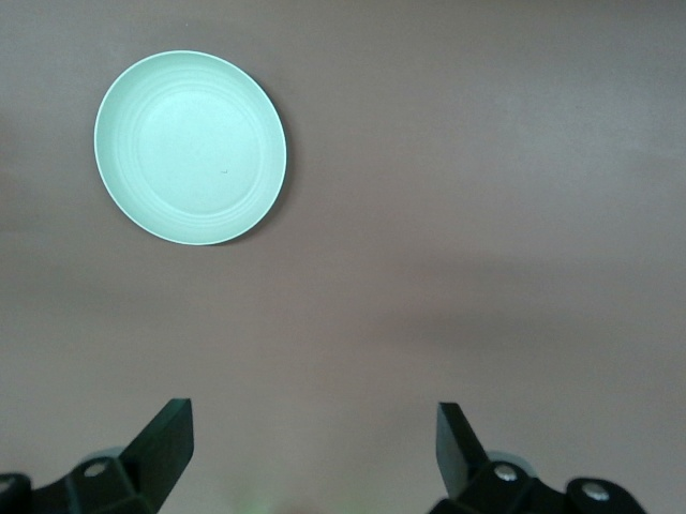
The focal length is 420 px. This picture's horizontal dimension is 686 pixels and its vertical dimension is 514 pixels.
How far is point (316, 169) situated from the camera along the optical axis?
53.0 centimetres

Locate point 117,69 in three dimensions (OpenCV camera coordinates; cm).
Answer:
(-27.3, -22.7, 49.1)

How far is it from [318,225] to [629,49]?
44.9cm

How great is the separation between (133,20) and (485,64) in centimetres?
42.3

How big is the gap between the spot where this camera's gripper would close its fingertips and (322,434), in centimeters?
50.3

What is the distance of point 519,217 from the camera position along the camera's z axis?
1.831ft

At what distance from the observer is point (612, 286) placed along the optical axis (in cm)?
58.8

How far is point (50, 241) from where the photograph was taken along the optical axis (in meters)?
0.536

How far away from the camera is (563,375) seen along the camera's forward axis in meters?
0.617

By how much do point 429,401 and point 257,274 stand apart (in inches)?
12.38

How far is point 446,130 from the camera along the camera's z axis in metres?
0.526

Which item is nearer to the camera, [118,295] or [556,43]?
[556,43]

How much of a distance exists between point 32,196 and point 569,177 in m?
0.697

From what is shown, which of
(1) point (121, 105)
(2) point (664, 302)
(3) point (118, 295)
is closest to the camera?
(1) point (121, 105)

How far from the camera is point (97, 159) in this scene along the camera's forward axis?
488mm

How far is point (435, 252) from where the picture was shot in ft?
1.849

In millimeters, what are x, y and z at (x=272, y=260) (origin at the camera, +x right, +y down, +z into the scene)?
(-97, 3, 556)

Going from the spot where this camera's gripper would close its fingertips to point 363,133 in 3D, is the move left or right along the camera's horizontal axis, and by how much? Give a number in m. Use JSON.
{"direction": "right", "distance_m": 0.034}

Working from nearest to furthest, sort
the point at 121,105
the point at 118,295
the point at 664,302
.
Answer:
1. the point at 121,105
2. the point at 118,295
3. the point at 664,302

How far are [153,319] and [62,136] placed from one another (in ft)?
0.843

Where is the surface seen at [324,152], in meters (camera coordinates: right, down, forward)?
(-0.027, -0.135, 0.526)

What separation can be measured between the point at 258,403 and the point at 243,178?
32.4 centimetres

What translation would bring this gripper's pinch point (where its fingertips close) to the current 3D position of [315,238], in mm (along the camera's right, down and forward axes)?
(-29, -87, 387)

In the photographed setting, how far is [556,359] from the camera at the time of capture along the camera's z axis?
24.03 inches

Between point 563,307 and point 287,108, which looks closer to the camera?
point 287,108

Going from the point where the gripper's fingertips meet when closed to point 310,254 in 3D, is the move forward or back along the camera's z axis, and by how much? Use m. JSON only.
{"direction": "forward", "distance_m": 0.392}

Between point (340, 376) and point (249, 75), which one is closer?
point (249, 75)
